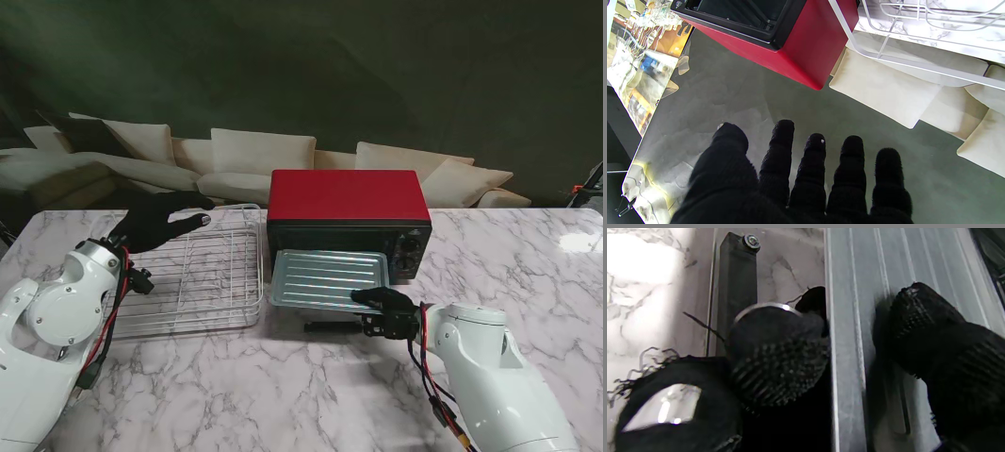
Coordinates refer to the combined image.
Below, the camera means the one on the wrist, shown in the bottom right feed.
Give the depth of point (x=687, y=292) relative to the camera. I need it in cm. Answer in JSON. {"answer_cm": 18.9}
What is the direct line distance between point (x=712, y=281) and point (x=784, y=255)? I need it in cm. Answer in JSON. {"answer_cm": 7.2}
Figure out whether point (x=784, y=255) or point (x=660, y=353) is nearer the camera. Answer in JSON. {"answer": "point (x=660, y=353)"}
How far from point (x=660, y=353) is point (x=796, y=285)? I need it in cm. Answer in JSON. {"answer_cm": 11.2}
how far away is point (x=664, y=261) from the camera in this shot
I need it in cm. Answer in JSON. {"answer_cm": 18.8}
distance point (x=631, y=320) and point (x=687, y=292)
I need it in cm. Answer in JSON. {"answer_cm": 3.5}
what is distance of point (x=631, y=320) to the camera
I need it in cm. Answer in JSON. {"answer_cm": 16.5}
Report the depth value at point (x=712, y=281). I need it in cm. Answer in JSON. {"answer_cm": 20.1}
